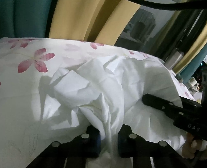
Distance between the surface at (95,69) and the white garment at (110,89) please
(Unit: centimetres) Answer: Around 3 centimetres
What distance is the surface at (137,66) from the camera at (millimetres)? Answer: Around 153 millimetres
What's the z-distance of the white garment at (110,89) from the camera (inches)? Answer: Around 5 inches
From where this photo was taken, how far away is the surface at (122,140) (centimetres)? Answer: Around 7 centimetres
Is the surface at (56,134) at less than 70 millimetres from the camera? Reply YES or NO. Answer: NO
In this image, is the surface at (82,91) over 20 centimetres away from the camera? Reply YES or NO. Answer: NO
